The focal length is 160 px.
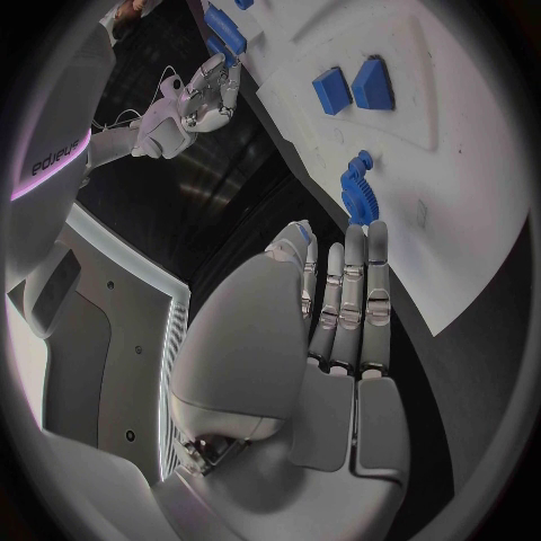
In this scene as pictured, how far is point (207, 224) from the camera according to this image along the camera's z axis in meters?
1.178

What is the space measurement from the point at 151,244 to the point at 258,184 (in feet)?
3.356

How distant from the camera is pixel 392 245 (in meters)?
0.139

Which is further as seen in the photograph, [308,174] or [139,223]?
[139,223]

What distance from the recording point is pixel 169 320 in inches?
47.85

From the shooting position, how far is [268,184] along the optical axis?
3.524 ft

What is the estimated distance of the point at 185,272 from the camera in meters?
1.461

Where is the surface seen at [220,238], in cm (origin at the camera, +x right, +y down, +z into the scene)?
(-45.3, -25.9, 130.5)

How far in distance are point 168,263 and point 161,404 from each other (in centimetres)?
104.1

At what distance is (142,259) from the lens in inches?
42.58

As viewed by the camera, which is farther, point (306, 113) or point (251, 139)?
point (251, 139)

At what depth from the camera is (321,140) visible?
0.164 m

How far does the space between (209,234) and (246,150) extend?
656 millimetres

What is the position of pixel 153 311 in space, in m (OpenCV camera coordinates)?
(-1.027, 0.261, 1.089)

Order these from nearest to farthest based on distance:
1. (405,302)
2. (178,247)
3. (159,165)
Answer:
(405,302) < (159,165) < (178,247)

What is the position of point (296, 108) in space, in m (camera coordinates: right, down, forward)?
(0.034, -0.172, 0.152)

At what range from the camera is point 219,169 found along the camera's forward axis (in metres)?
0.901

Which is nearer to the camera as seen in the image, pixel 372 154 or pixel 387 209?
pixel 372 154

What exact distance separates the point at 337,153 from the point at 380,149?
82 mm

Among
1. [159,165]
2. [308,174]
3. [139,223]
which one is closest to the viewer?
[308,174]

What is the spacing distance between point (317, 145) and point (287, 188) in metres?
0.876

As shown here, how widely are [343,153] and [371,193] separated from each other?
48 millimetres

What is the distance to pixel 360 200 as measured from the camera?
140 millimetres
